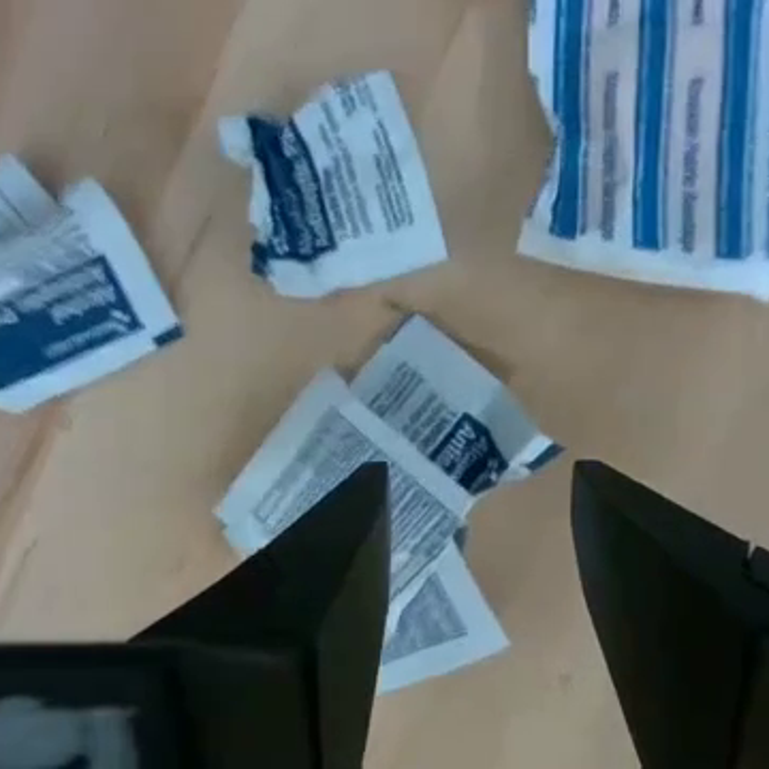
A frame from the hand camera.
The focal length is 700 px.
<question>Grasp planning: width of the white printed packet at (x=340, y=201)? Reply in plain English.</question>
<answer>Probably around 0.038m.</answer>
